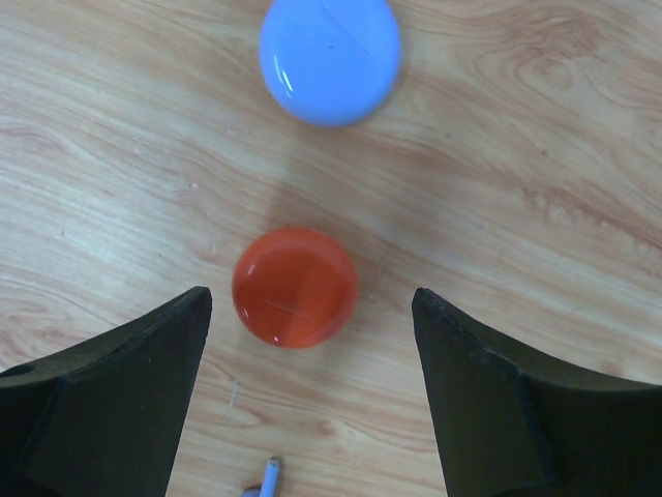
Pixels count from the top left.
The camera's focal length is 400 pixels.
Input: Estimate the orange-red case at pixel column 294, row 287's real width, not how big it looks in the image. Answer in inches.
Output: 1.9 inches
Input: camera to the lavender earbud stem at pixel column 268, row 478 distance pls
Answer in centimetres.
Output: 18.8 centimetres
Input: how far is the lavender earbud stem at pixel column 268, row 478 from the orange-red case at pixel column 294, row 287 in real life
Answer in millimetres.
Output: 102 millimetres
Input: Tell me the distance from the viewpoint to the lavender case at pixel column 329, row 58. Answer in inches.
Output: 5.3 inches
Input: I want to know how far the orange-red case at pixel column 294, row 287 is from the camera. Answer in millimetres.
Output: 152 millimetres
